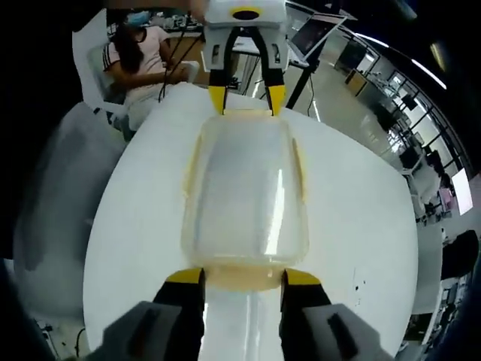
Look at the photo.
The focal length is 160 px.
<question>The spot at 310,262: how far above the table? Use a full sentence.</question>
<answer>Relative to the table, the height of the spot at 310,262 is 0.0 centimeters.</answer>
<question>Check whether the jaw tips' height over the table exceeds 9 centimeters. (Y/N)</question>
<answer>Y</answer>
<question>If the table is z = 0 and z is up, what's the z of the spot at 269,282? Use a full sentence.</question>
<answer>Relative to the table, the height of the spot at 269,282 is 14.2 centimeters.</answer>
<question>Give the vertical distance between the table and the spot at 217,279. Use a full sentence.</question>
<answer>The spot at 217,279 is 13.2 centimeters above the table.</answer>
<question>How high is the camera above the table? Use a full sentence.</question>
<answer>The lens's height over the table is 26.2 centimeters.</answer>
